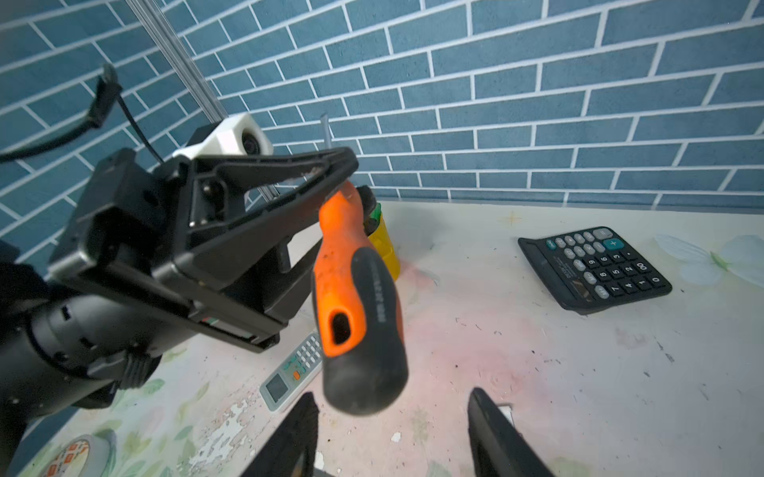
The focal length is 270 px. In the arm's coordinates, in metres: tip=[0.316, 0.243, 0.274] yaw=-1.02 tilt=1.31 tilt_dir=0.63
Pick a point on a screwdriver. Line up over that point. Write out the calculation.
Screwdriver: at (356, 303)
Where the gripper would land: (385, 404)
Offset right in the picture: about 0.001 m
Offset up in the picture: about 0.016 m
Picture right, in the arm's axes = (cos(yaw), sin(yaw)) = (cos(-1.02), sin(-1.02)) = (0.523, -0.852)
Picture up, in the arm's axes = (-sin(yaw), cos(yaw)) = (0.852, 0.523)
Move = offset right * picture right + offset up * picture up = 0.001 * (0.523, -0.852) + 0.016 * (0.852, 0.523) = (0.014, 0.008) m
New position = tip + move = (0.316, 0.243) + (0.014, 0.008) = (0.330, 0.251) m
Distance to move = sqrt(0.014^2 + 0.008^2) = 0.016 m
Lined up before the move (within 0.02 m)? 0.016 < 0.02, so yes
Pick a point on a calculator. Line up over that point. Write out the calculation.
Calculator: at (593, 270)
Where the gripper would land: (385, 404)
Offset right in the picture: about 0.218 m
Offset up in the picture: about 0.209 m
Picture right, in the arm's axes = (cos(yaw), sin(yaw)) = (cos(-1.02), sin(-1.02)) = (0.523, -0.852)
Picture up, in the arm's axes = (-sin(yaw), cos(yaw)) = (0.852, 0.523)
Move = offset right * picture right + offset up * picture up = 0.218 * (0.523, -0.852) + 0.209 * (0.852, 0.523) = (0.292, -0.076) m
New position = tip + move = (0.316, 0.243) + (0.292, -0.076) = (0.608, 0.167) m
Distance to move = sqrt(0.292^2 + (-0.076)^2) = 0.302 m
Lined up before the move (within 0.02 m)? 0.302 >= 0.02, so no
